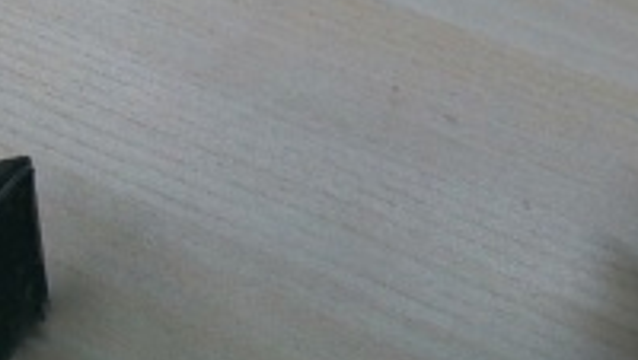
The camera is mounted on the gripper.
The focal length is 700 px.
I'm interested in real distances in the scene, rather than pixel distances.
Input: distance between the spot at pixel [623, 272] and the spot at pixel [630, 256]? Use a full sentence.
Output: The distance separating the spot at pixel [623, 272] and the spot at pixel [630, 256] is roughly 0.3 centimeters.
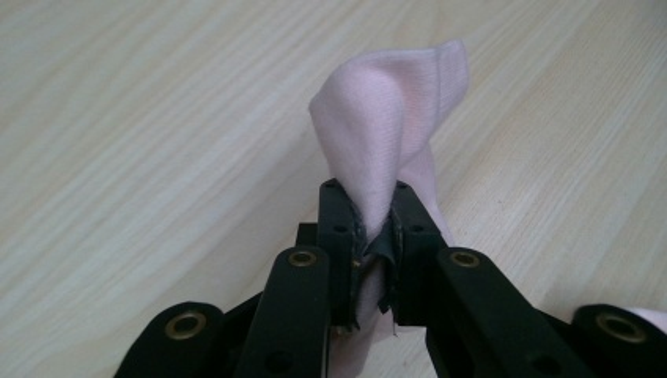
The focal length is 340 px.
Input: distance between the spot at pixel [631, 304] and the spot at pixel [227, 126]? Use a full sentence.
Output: The distance separating the spot at pixel [631, 304] and the spot at pixel [227, 126] is roughly 21.5 centimeters.
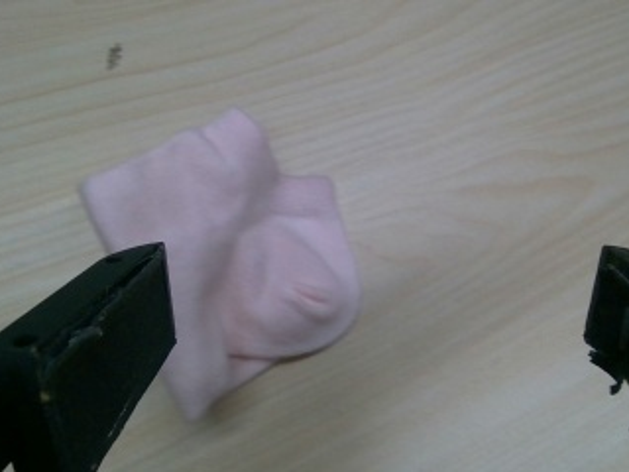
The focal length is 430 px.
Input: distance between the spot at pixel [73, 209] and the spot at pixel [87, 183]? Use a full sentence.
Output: The distance separating the spot at pixel [73, 209] and the spot at pixel [87, 183] is roughly 5.7 centimeters.
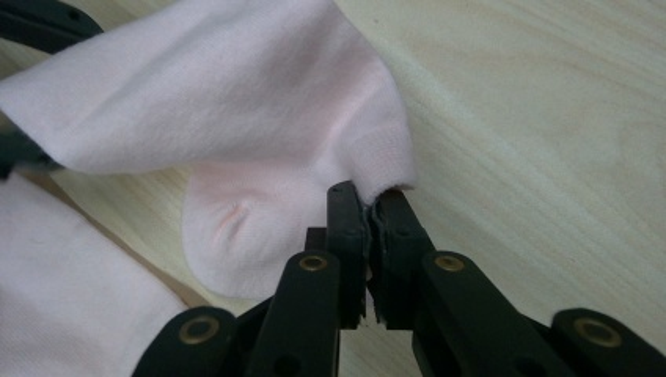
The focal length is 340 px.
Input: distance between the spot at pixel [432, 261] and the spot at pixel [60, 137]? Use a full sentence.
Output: The distance separating the spot at pixel [432, 261] and the spot at pixel [60, 137] is roughly 8.3 centimeters.
